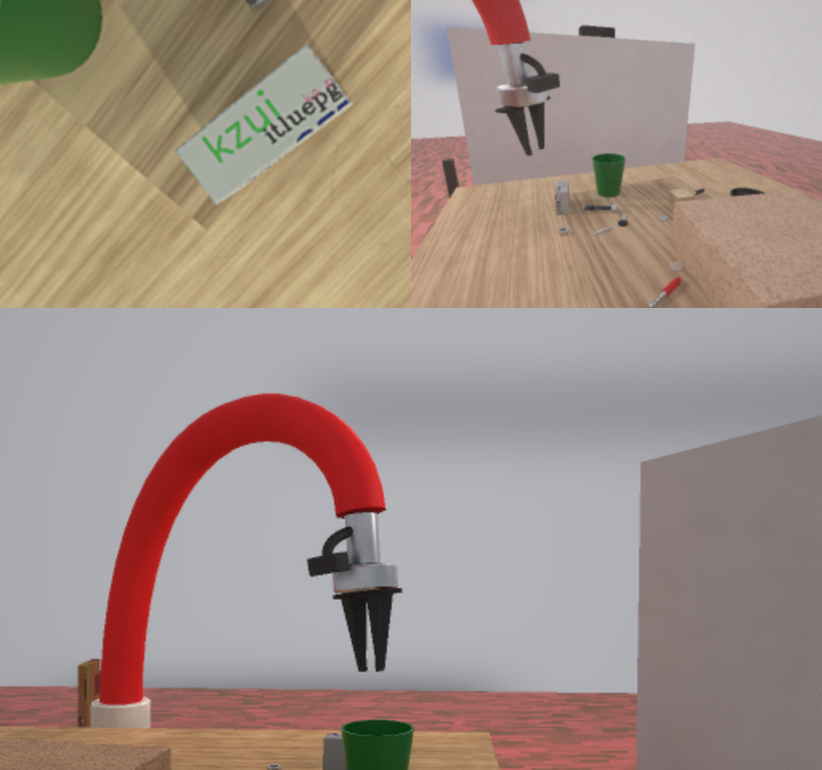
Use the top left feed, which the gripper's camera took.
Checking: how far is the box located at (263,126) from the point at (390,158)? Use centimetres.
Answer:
7.0cm
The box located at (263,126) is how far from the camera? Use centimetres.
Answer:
19.4cm
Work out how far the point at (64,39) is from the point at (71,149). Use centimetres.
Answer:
6.2cm
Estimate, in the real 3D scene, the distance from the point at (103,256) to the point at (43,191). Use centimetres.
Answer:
4.3cm
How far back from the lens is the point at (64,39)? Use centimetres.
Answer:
22.8cm
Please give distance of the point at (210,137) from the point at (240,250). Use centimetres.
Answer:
7.3cm
